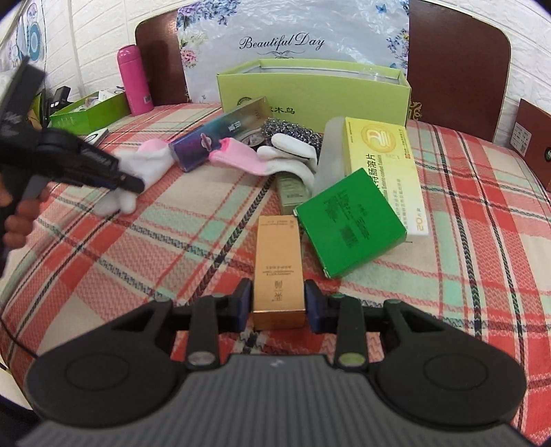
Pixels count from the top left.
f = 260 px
In this image, the depth of the spot at pixel (123, 144) is roughly 39.2 cm.
Looking through the camera, the spot at pixel (200, 189) is about 26.9 cm away.
In camera coordinates, the spot at pixel (101, 91) has a depth of 53.8 cm.
Seen from the camera, the spot at pixel (276, 198) lies at a depth of 24.8 cm.
The spot at pixel (345, 418) sits 3.7 cm from the camera.
Straight-line distance, the spot at pixel (123, 144) to the spot at pixel (200, 189): 25.6 cm.
